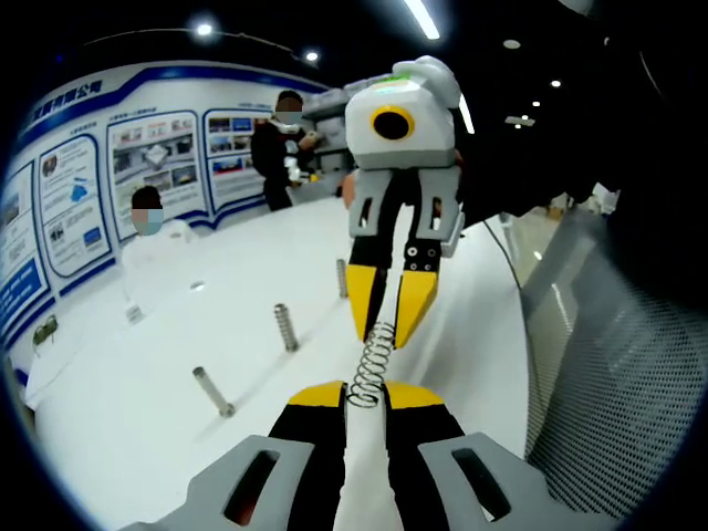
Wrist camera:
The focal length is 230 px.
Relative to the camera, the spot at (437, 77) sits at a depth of 107 millimetres.
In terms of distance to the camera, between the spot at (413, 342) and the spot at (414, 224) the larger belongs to the spot at (413, 342).
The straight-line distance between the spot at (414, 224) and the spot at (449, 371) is 148 millimetres.
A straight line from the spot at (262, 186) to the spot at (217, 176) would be 621 millimetres long.
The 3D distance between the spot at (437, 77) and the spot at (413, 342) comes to 248 millimetres.
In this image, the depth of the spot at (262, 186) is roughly 2441 millimetres.
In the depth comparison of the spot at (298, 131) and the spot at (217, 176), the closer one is the spot at (298, 131).
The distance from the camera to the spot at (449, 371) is 202 millimetres.
